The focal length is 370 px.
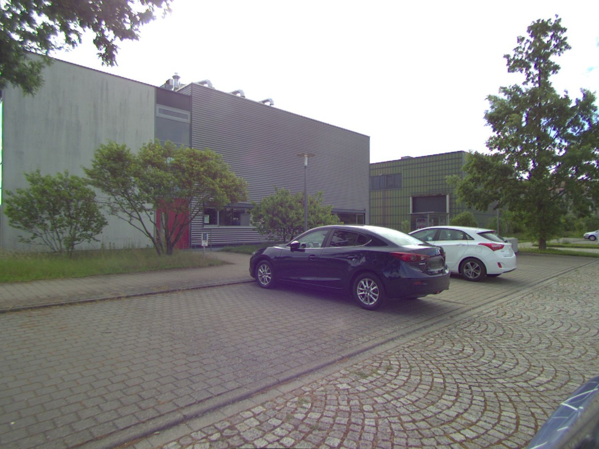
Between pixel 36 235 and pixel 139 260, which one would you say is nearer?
pixel 139 260

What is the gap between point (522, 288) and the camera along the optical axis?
956 centimetres

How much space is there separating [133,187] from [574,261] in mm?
18345

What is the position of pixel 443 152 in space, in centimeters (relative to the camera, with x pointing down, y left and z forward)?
(-869, -1786, 4771)

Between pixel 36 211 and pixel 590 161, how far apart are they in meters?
25.3

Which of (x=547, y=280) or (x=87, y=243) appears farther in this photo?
(x=87, y=243)

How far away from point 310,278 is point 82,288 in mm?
4689

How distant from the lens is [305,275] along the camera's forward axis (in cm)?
761

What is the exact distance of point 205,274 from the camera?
9.70 m

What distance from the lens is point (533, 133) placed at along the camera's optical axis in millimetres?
23550

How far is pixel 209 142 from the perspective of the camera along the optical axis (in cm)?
2003

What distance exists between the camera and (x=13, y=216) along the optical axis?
13.6 metres

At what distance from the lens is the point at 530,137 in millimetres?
21398

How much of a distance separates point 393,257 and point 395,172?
1884 inches

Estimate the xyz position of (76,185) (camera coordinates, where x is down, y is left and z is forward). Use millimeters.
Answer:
(-1309, 7690, 12314)

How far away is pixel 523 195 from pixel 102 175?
23.5m

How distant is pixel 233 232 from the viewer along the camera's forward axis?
69.6 ft

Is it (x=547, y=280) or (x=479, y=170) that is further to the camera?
(x=479, y=170)

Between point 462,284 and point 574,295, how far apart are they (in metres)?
2.22

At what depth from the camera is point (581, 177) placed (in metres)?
21.6

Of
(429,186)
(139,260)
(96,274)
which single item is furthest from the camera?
(429,186)

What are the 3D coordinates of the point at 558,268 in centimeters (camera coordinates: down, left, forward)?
(151, -910, 1381)

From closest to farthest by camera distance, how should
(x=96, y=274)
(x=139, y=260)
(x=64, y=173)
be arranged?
(x=96, y=274) → (x=139, y=260) → (x=64, y=173)
